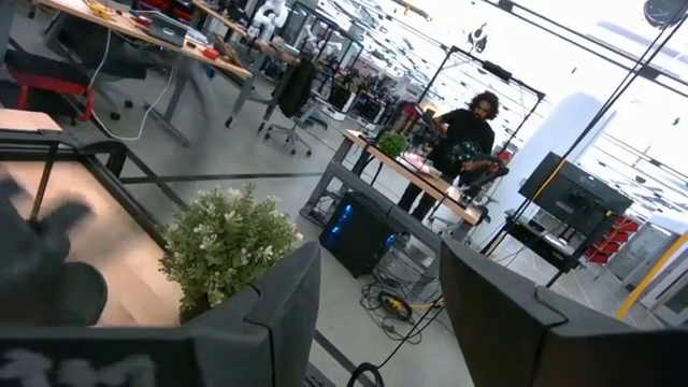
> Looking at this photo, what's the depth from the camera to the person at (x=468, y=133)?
295.0 cm
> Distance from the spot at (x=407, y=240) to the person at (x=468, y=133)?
106.5 cm
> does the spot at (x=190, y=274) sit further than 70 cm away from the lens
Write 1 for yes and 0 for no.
0
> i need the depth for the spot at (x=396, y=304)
245.7 cm
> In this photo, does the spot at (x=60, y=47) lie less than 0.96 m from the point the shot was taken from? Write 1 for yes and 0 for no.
0
